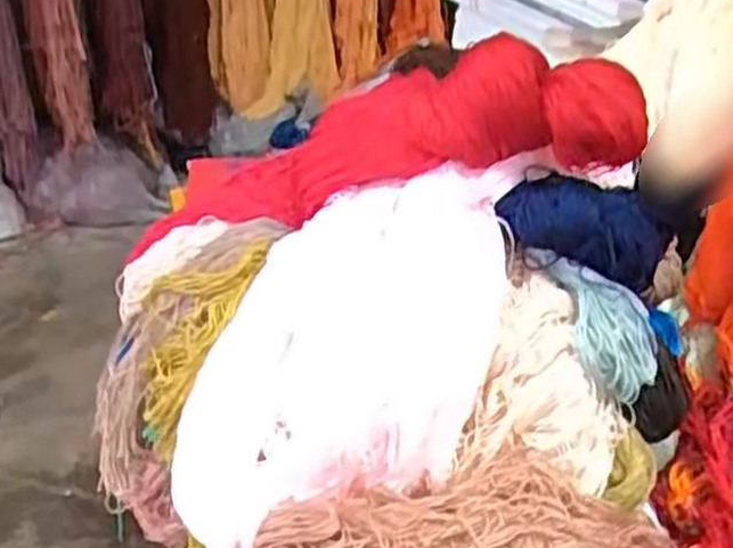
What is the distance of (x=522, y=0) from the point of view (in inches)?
45.55

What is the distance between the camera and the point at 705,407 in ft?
2.129

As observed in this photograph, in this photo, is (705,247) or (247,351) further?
(705,247)

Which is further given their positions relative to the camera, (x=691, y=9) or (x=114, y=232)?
(x=114, y=232)

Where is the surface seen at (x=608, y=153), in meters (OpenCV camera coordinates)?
(0.157, -0.079, 0.586)

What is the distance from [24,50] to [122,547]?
1390 millimetres

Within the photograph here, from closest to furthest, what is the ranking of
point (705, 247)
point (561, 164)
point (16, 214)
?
point (561, 164)
point (705, 247)
point (16, 214)

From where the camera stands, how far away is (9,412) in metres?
1.909

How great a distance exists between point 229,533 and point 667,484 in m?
0.299

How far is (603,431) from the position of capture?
21.25 inches

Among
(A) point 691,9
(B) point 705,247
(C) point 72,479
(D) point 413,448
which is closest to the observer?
(D) point 413,448

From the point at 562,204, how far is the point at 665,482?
0.694 ft

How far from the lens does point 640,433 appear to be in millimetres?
559

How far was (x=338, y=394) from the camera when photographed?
541 millimetres

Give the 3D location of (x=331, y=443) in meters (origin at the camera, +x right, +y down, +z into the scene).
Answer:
(-0.021, 0.100, 0.529)

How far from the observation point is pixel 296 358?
55.2 cm

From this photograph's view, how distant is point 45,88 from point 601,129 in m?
2.098

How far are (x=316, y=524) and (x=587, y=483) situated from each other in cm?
16.1

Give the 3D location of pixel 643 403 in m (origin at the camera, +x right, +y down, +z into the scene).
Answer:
(0.174, 0.082, 0.565)

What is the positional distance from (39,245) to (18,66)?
0.474 meters

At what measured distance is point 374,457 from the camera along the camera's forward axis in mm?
529

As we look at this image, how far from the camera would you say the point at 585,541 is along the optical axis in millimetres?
506

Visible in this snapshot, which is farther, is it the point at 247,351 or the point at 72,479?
the point at 72,479
